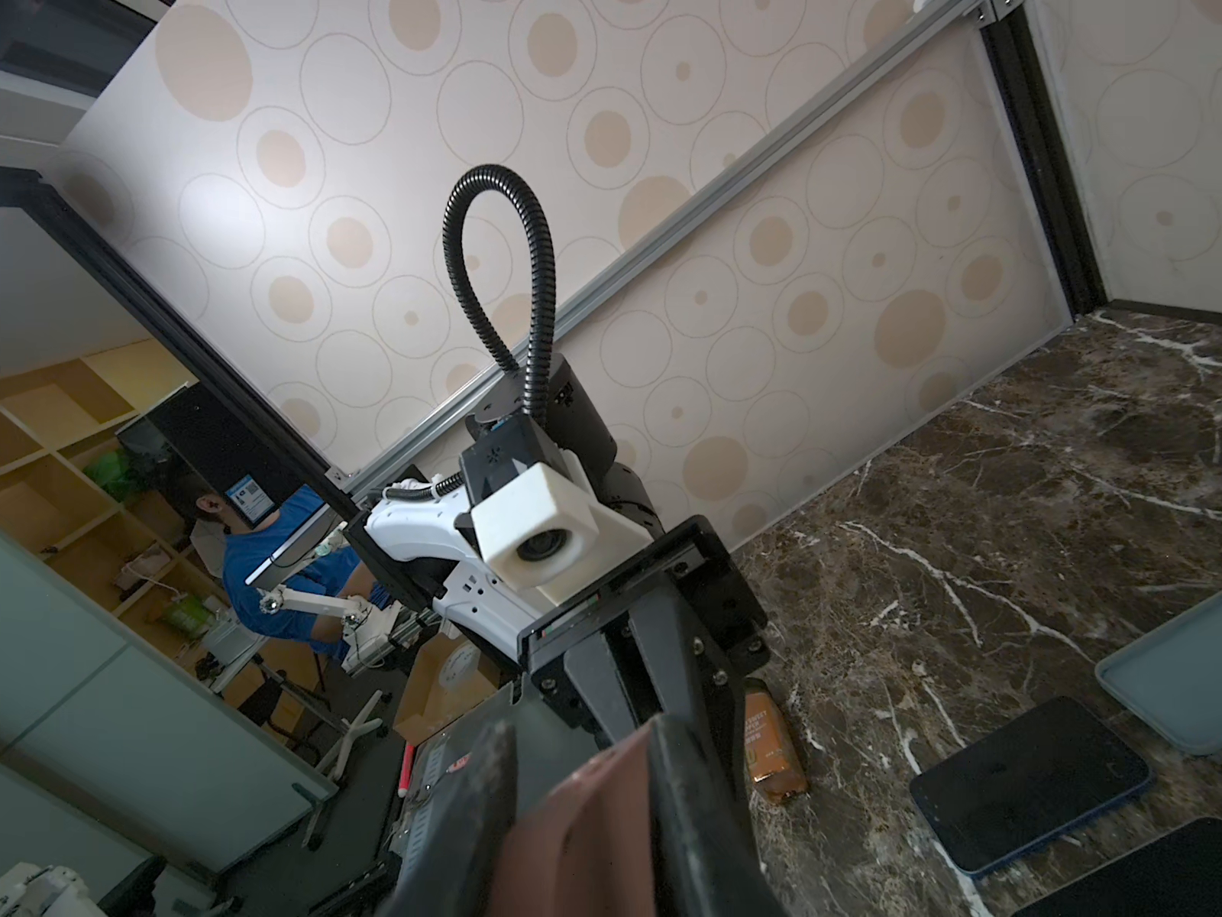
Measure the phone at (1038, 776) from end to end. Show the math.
Real size ≈ 14.5 cm
Endpoints: (936, 834), (1115, 734)
Size in the image = √((1115 − 936)² + (834 − 734)²) = 205 px
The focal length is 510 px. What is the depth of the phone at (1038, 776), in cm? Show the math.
Depth = focal length × real size / size in the image = 510 × 14.5 / 205 = 36.1 cm
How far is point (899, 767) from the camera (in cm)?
45.2
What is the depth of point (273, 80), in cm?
60.4
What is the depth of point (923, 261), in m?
0.72
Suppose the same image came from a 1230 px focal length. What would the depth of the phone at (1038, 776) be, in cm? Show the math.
Depth = focal length × real size / size in the image = 1230 × 14.5 / 205 = 87.0 cm
